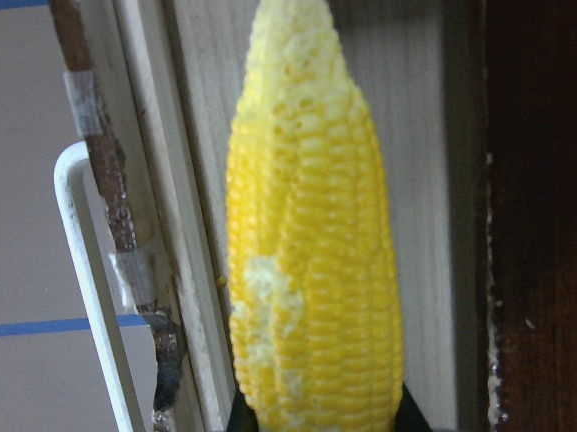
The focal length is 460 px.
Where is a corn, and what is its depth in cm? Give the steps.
Pixel: (315, 319)
Opposite edges: (228, 242), (390, 237)
Span in pixels = √((390 - 228)² + (242 - 237)²) = 162 px
Real span ≈ 4.2 cm
Depth = focal length · real span / span in pixels = 460 · 4.2 / 162 = 11.9 cm
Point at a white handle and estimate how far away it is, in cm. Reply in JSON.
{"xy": [73, 164], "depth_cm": 19.6}
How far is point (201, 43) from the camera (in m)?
0.211
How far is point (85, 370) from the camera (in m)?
0.385
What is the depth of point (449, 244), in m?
0.231
